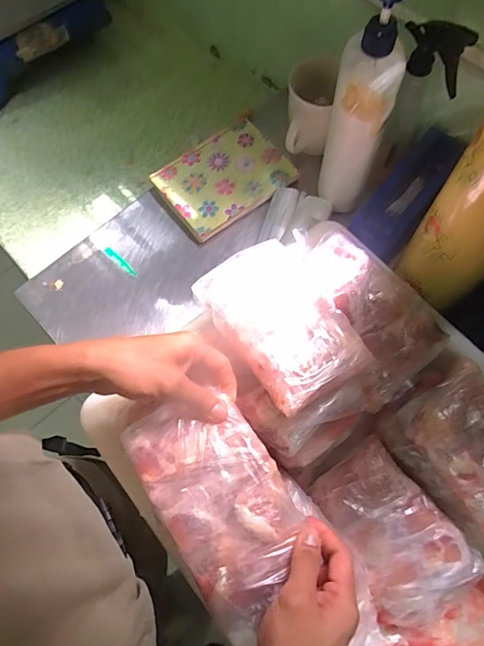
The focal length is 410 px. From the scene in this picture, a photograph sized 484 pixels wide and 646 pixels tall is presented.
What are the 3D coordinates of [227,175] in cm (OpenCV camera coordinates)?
(-2.3, -24.0, 66.2)

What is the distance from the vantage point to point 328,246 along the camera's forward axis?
48.7 centimetres

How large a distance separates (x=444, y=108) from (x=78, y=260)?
0.582 meters

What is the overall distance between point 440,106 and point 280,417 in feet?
1.606

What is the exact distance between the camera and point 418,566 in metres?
0.429

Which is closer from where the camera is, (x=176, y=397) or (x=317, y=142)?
(x=176, y=397)

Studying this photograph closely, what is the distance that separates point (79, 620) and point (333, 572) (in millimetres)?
201

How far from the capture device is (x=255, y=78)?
0.820 metres

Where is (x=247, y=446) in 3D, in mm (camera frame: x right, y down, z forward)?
(6, 120, 390)

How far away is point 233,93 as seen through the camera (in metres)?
0.805

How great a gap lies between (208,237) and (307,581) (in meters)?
0.471

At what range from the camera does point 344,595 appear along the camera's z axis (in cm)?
32.2

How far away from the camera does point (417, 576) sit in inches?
16.76

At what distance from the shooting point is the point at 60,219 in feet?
2.351

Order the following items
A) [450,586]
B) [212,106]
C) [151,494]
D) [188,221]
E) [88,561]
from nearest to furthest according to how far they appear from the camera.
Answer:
[88,561] < [151,494] < [450,586] < [188,221] < [212,106]

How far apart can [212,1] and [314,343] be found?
768 millimetres

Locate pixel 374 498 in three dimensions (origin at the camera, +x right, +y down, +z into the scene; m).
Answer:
(0.149, 0.198, 0.450)

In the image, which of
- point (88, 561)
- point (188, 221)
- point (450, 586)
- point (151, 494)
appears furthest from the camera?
point (188, 221)

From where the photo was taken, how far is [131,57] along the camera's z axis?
0.840 metres

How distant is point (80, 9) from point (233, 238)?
0.586 metres

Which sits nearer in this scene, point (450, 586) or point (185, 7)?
point (450, 586)

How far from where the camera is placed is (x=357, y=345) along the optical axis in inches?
16.02

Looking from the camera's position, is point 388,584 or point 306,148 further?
point 306,148
